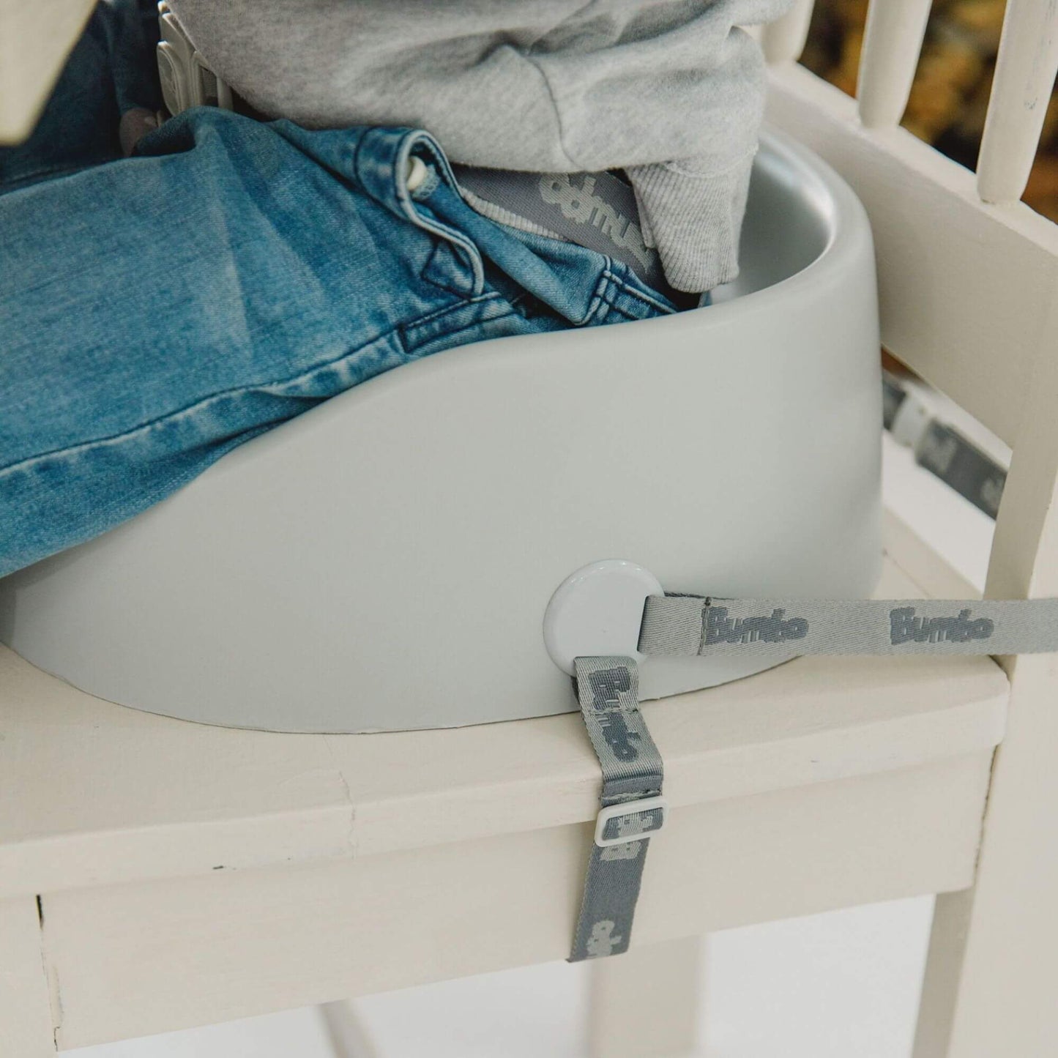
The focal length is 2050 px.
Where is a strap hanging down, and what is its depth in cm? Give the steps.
Location: (618, 803)
Opposite edges: (611, 953), (620, 657)
Span in pixels = sqrt((620 - 611)^2 + (953 - 657)^2) = 296 px
Real span ≈ 12.7 cm
Depth = focal length * real span / span in pixels = 2050 * 12.7 / 296 = 88.0 cm
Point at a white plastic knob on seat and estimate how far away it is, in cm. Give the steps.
Location: (598, 611)
Opposite edges: (549, 654), (649, 570)
Span in pixels = sqrt((649 - 549)^2 + (654 - 570)^2) = 131 px
Real span ≈ 5.5 cm
Depth = focal length * real span / span in pixels = 2050 * 5.5 / 131 = 86.1 cm
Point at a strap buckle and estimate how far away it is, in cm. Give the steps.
Location: (632, 822)
Opposite edges: (594, 837), (668, 804)
Span in pixels = sqrt((668 - 594)^2 + (837 - 804)^2) = 81 px
Real span ≈ 3.4 cm
Depth = focal length * real span / span in pixels = 2050 * 3.4 / 81 = 86.0 cm
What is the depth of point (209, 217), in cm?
84.7
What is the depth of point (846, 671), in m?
0.927
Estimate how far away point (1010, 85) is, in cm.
90.2
